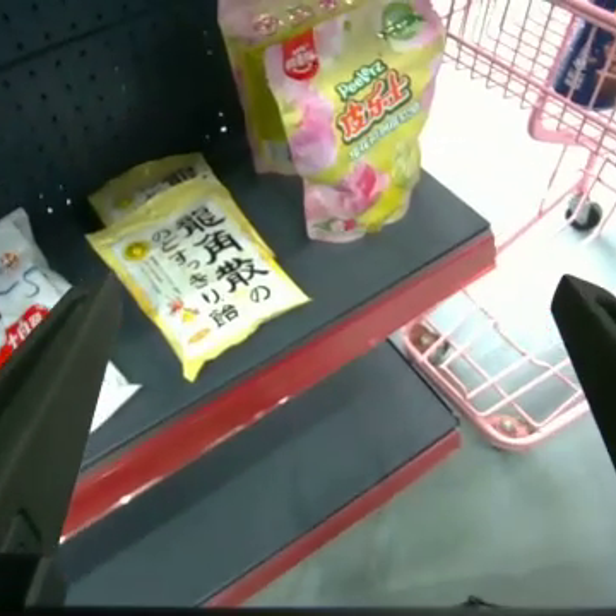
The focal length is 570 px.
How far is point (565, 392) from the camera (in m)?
1.000
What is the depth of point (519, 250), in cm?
115.9
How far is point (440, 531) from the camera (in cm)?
90.9
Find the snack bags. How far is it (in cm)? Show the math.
Location: (201, 255)
Endpoints: (142, 307), (252, 229)
Size in pixels = sqrt((252 - 142)^2 + (307 - 229)^2) = 135 px
Physical size ≈ 13.1 cm
Depth = focal length * physical size / size in pixels = 570 * 13.1 / 135 = 55.3 cm
